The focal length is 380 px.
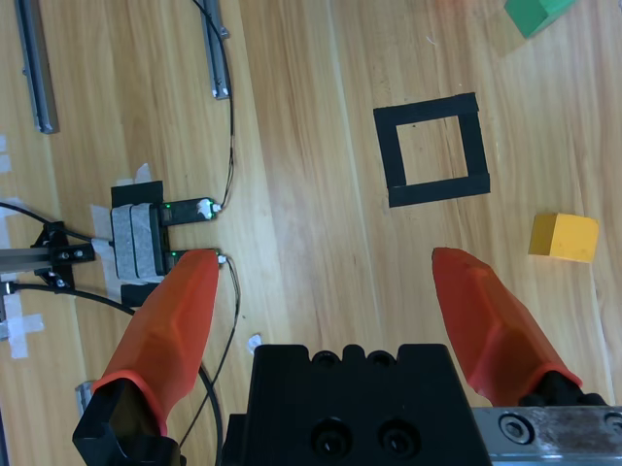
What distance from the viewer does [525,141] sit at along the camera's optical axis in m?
0.379

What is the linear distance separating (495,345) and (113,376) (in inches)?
3.84

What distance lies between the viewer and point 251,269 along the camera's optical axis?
15.50 inches

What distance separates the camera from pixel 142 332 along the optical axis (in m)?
0.097

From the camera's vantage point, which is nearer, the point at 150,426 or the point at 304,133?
the point at 150,426

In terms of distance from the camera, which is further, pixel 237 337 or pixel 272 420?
pixel 237 337

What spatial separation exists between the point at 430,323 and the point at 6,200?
467mm

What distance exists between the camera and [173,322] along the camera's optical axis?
0.333 ft

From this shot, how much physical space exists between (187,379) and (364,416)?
0.194 feet

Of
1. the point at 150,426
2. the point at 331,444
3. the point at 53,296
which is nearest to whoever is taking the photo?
the point at 331,444

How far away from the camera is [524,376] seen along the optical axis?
3.77 inches

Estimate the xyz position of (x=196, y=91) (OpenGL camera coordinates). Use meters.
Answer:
(-0.119, 0.156, -0.394)

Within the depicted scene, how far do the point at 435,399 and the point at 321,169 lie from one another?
335 mm

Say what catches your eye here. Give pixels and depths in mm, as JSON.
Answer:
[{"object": "square", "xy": [391, 156], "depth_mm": 386}]

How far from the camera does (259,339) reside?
391 mm

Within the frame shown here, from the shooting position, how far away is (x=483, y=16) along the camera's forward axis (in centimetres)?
38.0

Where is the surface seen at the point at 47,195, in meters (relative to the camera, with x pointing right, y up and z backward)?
(-0.282, 0.049, -0.403)

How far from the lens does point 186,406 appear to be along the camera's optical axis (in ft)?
1.303
